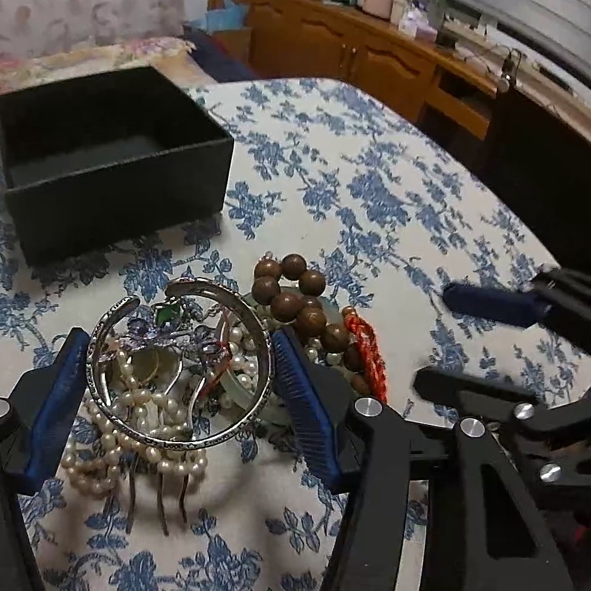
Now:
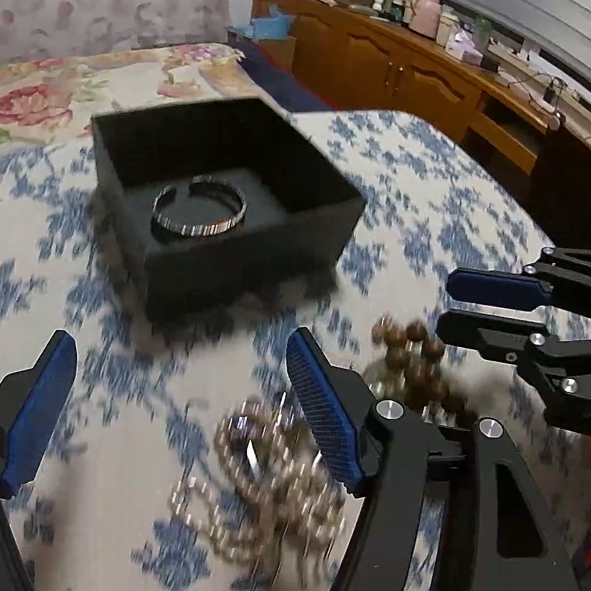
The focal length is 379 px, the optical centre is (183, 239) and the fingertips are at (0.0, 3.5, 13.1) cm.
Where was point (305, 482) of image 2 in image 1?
[154, 410]
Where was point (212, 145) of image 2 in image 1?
[106, 115]
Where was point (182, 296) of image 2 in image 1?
[57, 241]
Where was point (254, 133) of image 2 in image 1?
[143, 99]
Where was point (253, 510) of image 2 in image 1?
[102, 437]
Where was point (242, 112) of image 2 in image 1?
[130, 79]
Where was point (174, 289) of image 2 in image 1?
[43, 231]
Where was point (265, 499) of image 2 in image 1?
[107, 423]
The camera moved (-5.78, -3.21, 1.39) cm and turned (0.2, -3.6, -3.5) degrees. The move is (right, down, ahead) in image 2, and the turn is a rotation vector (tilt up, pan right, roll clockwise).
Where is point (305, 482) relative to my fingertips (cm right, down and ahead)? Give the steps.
Same point in image 1: (154, 410)
Lens distortion: too large to triangulate
Depth ≈ 12.5 cm
Right of the camera ≈ 5.0 cm
Down from the camera ≈ 9.9 cm
From the fingertips = (right, down, depth) - fingertips = (5.0, 9.9, 12.5) - (0.0, 3.5, 13.1) = (5.0, 6.4, -0.6) cm
Between the fingers? no
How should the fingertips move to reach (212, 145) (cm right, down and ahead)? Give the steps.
Same point in image 1: (106, 115)
Lens distortion: small
Without the rotation = (106, 115) rotated by (-0.2, 3.6, 3.5) degrees = (138, 114)
Disparity in x = 138 - 212 = -74 px
Pixels from centre = 138 - 183 = -45 px
Depth = (focal length · move right - pixels from centre · move ahead) / disparity = (379 · (-5.78) - (-45) · 1.39) / (-74) = (-2190.62 - (-62.55)) / (-74) = -2128.07 / (-74) = 28.8 cm
Right of the camera ≈ 2.3 cm
Down from the camera ≈ -7.3 cm
From the fingertips = (right, down, depth) - fingertips = (2.3, -7.3, 28.8) - (0.0, 3.5, 13.1) = (2.3, -10.8, 15.7) cm
Between the fingers? no
